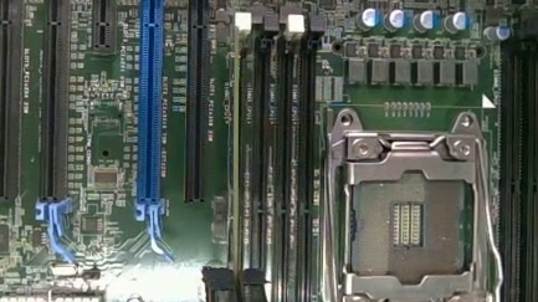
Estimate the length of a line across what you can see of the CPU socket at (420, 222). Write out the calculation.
Actual size ≈ 7.8 cm
Opposite edges: (322, 220), (492, 225)
Size in pixels = √((492 − 322)² + (225 − 220)²) = 170 px
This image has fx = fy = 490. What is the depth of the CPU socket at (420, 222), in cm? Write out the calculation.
Distance = focal length × actual size ÷ size in pixels = 490 × 7.8 ÷ 170 = 22.5 cm
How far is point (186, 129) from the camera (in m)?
0.215
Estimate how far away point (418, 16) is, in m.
0.217
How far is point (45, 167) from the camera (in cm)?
20.8
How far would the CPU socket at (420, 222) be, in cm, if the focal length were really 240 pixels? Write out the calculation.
Distance = focal length × actual size ÷ size in pixels = 240 × 7.8 ÷ 170 = 11.0 cm
